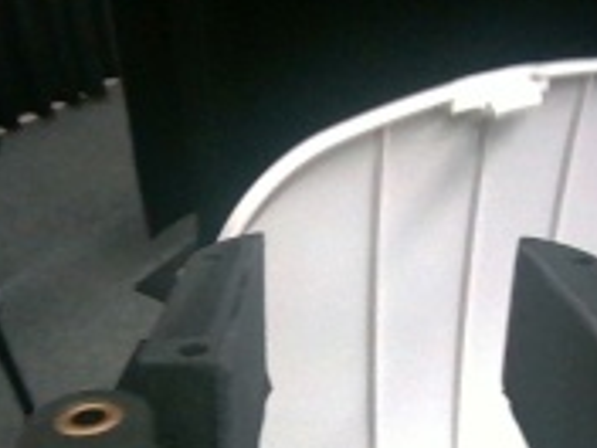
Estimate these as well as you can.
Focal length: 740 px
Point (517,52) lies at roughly 47.7 in from the camera.
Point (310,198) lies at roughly 6.8 in from the camera.
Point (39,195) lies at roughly 80.0 in from the camera.
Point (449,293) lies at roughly 8.3 in from the camera.
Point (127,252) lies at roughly 70.4 in from the camera.
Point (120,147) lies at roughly 88.8 in from the camera.
